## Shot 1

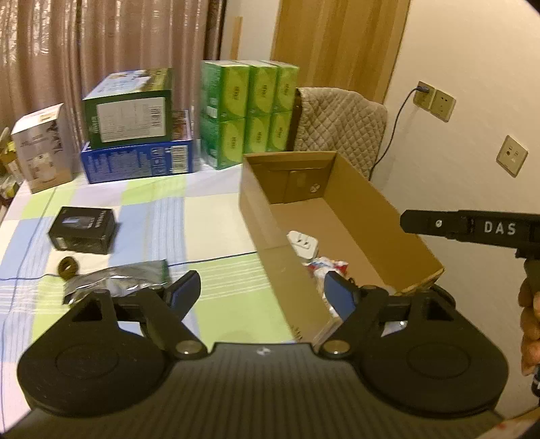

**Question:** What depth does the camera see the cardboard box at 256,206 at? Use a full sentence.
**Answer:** From the look of it, the cardboard box at 256,206 is 40.5 cm from the camera.

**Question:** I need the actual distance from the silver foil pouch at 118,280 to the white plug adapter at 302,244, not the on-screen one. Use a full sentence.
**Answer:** The vector from the silver foil pouch at 118,280 to the white plug adapter at 302,244 has a length of 30.7 cm.

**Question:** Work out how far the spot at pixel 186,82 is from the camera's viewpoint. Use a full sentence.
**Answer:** The distance from the camera to the spot at pixel 186,82 is 129.8 cm.

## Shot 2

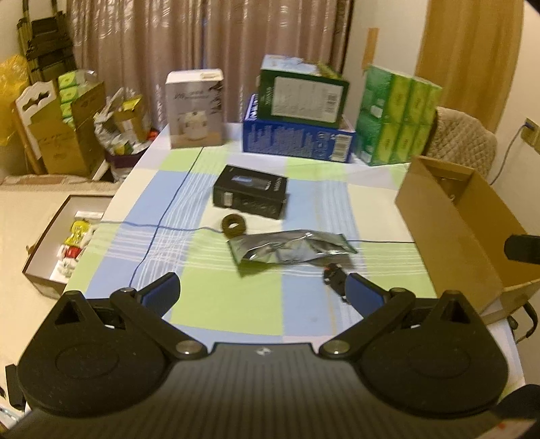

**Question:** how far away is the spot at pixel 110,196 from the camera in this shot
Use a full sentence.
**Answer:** In this image, the depth of the spot at pixel 110,196 is roughly 73.7 cm.

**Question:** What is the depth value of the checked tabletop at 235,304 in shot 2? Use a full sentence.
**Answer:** The camera sees the checked tabletop at 235,304 in shot 2 at a depth of 32.7 cm.

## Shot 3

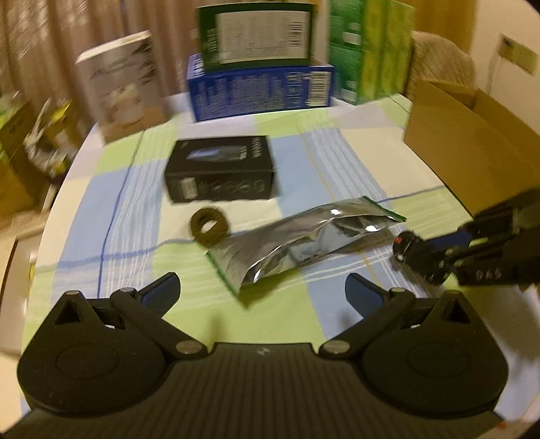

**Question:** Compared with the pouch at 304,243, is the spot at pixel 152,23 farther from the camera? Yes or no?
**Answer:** Yes

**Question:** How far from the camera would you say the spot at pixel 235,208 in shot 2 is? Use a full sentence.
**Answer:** The spot at pixel 235,208 in shot 2 appears at a camera distance of 45.7 cm.

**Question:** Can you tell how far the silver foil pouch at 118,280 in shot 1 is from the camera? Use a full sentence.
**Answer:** Looking through the camera, the silver foil pouch at 118,280 in shot 1 is about 31.0 cm away.

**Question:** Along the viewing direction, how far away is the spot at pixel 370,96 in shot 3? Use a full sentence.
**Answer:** Along the camera's viewing axis, the spot at pixel 370,96 in shot 3 is 50.0 cm out.

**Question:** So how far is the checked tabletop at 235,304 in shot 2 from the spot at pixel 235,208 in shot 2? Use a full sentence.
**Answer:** In the real scene, the checked tabletop at 235,304 in shot 2 and the spot at pixel 235,208 in shot 2 are separated by 18.6 cm, point to point.

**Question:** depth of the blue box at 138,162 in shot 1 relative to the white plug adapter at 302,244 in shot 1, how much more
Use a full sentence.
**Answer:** The depth of the blue box at 138,162 in shot 1 minus the depth of the white plug adapter at 302,244 in shot 1 comes out to 9.5 cm.

